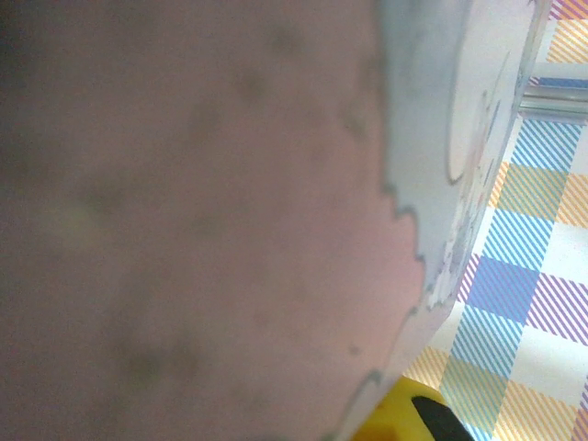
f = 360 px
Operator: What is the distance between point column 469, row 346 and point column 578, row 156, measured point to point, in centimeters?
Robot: 36.9 cm
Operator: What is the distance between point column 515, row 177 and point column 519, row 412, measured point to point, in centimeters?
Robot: 38.0 cm
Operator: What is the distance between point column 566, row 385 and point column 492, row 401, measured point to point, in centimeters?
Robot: 10.3 cm
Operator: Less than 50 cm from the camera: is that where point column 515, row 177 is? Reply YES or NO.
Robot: NO
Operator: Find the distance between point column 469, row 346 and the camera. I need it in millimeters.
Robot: 586 mm
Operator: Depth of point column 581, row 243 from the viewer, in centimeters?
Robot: 56.6 cm
